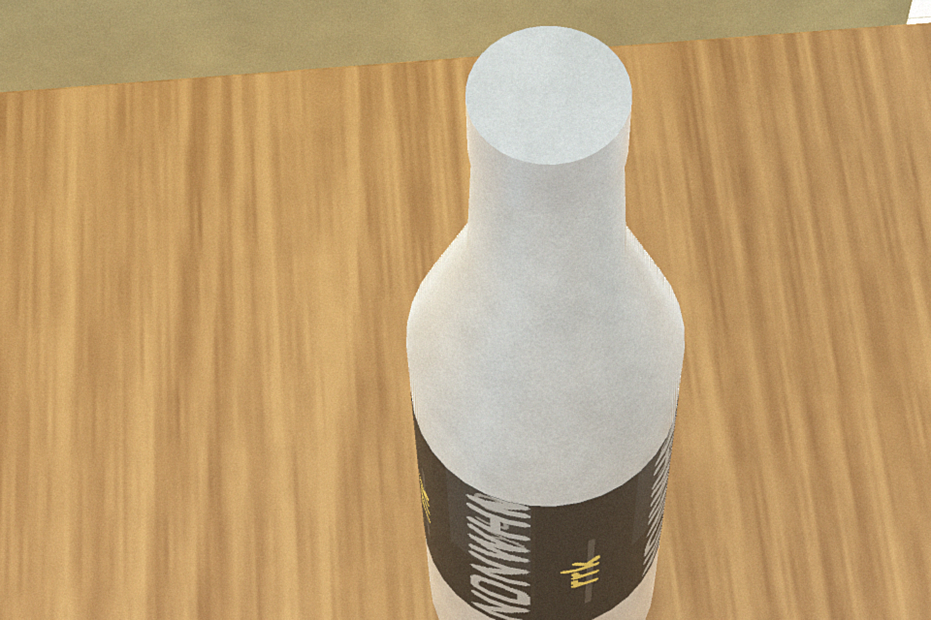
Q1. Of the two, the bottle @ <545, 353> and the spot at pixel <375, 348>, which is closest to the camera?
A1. The bottle @ <545, 353>

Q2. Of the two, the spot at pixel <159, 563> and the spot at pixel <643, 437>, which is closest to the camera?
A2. The spot at pixel <643, 437>

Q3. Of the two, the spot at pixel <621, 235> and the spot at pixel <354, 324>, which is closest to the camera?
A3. The spot at pixel <621, 235>

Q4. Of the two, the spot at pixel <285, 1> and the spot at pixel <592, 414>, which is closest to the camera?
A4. The spot at pixel <592, 414>

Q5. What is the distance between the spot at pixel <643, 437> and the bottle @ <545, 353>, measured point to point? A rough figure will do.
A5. 41 mm

